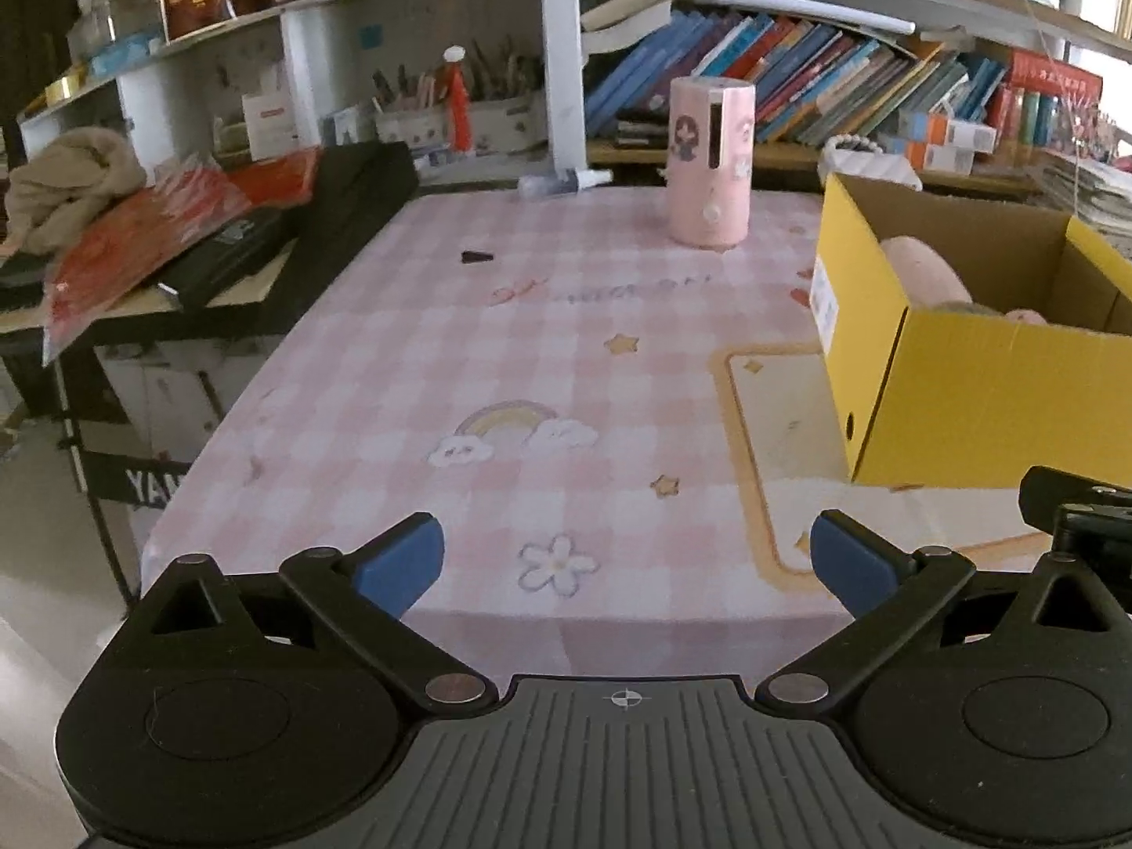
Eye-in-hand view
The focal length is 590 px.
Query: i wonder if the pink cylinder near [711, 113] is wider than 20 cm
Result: no
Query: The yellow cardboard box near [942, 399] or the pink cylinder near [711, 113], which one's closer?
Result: the yellow cardboard box
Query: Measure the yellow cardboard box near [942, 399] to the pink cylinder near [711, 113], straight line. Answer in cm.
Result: approximately 34.0 cm
